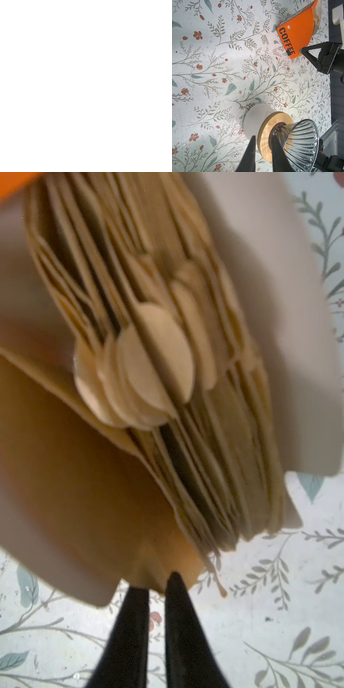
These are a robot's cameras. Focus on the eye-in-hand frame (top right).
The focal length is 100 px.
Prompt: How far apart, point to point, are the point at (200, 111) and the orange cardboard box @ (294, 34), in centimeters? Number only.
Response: 30.9

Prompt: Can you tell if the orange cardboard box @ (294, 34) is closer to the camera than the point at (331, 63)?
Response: nope

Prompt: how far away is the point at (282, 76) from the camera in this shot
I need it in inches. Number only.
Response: 13.3

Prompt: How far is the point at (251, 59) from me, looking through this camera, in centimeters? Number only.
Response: 27.3

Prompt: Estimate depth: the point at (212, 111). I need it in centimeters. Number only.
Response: 23.0

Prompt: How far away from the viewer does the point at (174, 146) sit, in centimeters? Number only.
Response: 19.9

